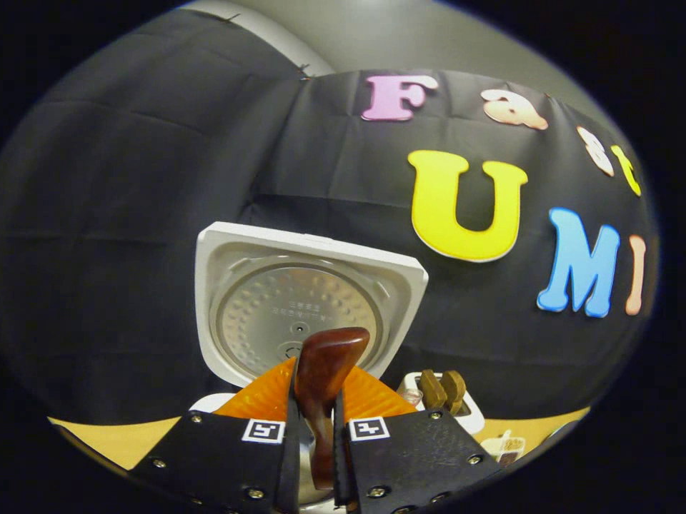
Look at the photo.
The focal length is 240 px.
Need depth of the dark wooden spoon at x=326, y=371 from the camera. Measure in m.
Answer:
From the lens, the dark wooden spoon at x=326, y=371 is about 0.081 meters away.
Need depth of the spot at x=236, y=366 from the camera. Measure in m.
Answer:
From the lens, the spot at x=236, y=366 is about 0.203 meters away.
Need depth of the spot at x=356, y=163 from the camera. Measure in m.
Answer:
From the lens, the spot at x=356, y=163 is about 0.619 meters away.
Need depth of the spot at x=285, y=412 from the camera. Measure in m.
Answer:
From the lens, the spot at x=285, y=412 is about 0.074 meters away.
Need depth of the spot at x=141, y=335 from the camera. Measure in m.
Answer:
From the lens, the spot at x=141, y=335 is about 0.523 meters away.
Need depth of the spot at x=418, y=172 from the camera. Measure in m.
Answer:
From the lens, the spot at x=418, y=172 is about 0.538 meters away.
